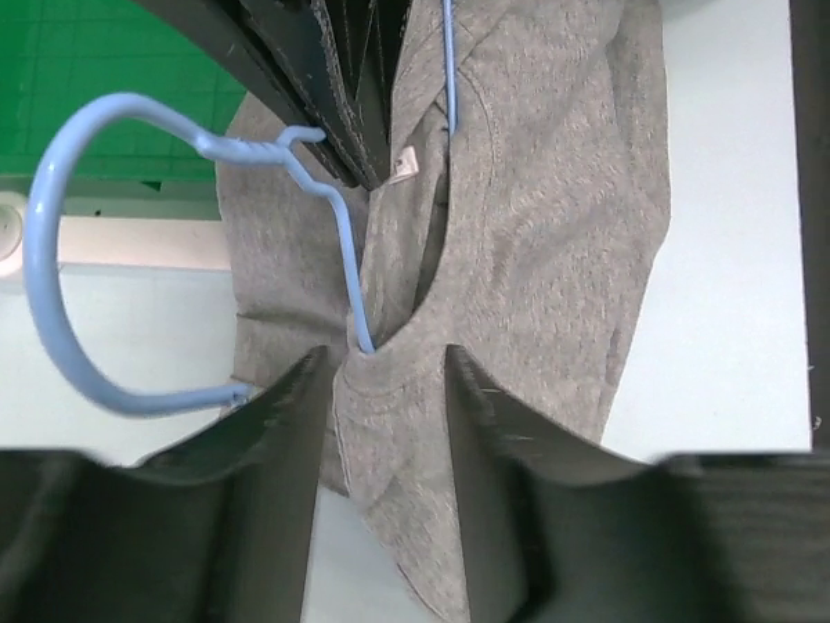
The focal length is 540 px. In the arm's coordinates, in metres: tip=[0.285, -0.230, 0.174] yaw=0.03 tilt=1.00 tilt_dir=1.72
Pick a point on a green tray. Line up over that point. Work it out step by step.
Green tray: at (42, 39)
Spot straight below the gripper: (444, 343)
Gap right in the image ≈ -0.272 m
Gap up in the image ≈ 0.205 m
Image right, in the arm's axes = (cos(yaw), sin(yaw)) = (cos(0.03), sin(0.03)) = (1.000, 0.030)
Image up, in the arm's axes = (-sin(yaw), cos(yaw)) = (-0.030, 1.000)
Move = gap right · image right + gap up · image up = -0.272 · (1.000, 0.030) + 0.205 · (-0.030, 1.000) = (-0.278, 0.197) m
Goal = tip + move = (0.285, -0.230) + (-0.278, 0.197) = (0.007, -0.033) m
Distance to move = √((-0.278)² + 0.197²) = 0.341 m
Lined up to begin with (within 0.02 m)? 0.341 ≥ 0.02, so no
